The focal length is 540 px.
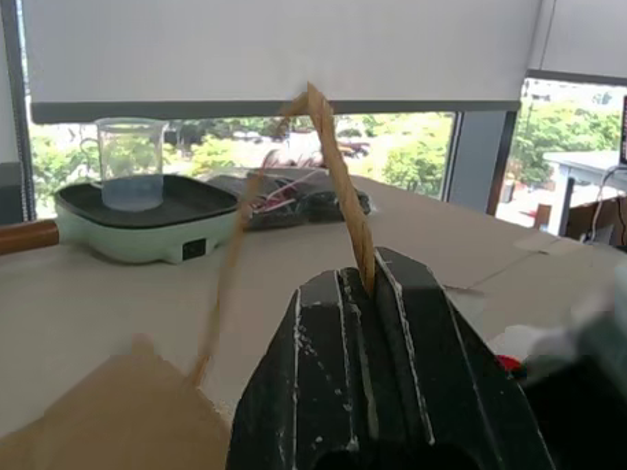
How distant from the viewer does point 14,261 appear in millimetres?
531

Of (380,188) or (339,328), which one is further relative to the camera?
(380,188)

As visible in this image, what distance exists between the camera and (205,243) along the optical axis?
57.4 centimetres

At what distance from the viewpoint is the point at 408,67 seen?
1.056 metres

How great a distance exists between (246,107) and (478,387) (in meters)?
0.867

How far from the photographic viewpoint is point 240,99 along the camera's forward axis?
0.876m

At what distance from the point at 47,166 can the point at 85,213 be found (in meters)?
0.253

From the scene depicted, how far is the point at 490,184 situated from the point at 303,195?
805mm

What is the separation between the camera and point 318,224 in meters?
0.709

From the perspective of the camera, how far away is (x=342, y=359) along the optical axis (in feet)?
0.213

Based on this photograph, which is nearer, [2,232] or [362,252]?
[362,252]

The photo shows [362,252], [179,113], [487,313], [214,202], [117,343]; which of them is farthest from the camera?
[179,113]

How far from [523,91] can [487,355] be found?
1353mm

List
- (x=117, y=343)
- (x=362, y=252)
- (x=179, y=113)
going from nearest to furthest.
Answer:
(x=362, y=252) → (x=117, y=343) → (x=179, y=113)

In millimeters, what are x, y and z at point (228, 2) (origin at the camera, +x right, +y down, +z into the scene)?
(-127, -349, 809)

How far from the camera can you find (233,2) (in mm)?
815

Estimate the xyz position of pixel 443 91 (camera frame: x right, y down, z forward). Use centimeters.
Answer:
(27.0, -30.0, 113.3)

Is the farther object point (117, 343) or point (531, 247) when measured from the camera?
point (531, 247)

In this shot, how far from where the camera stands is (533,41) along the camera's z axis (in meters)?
1.245

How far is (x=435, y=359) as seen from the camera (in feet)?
0.209

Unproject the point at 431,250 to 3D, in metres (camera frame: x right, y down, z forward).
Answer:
(0.141, 0.018, 0.654)

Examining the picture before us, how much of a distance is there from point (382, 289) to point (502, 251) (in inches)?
24.79

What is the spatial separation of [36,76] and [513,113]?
40.48 inches
